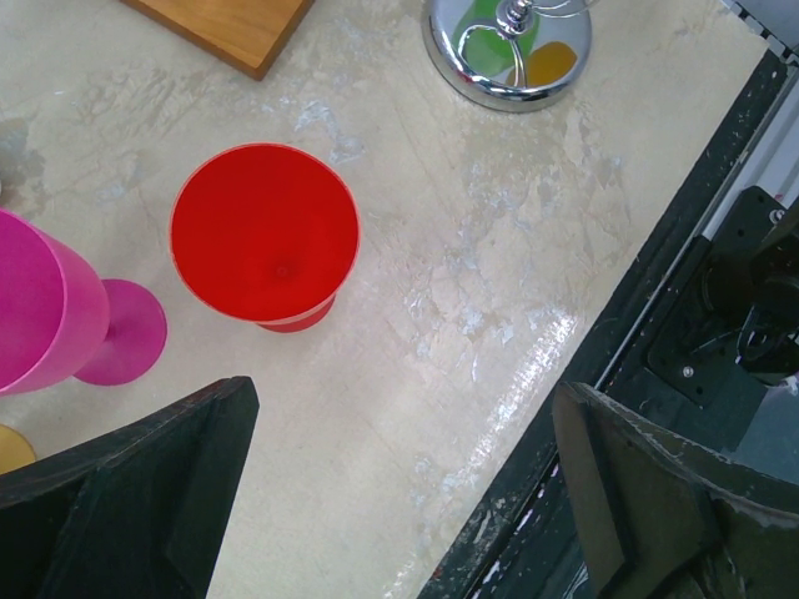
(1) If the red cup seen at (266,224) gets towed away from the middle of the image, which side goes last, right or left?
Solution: right
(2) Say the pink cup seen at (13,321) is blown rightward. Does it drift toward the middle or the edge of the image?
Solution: the middle
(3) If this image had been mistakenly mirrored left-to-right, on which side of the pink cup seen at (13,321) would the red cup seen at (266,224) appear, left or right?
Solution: left
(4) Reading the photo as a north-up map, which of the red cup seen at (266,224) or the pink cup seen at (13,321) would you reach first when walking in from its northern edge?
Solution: the red cup
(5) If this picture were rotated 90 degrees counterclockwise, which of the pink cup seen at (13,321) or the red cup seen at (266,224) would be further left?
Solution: the red cup
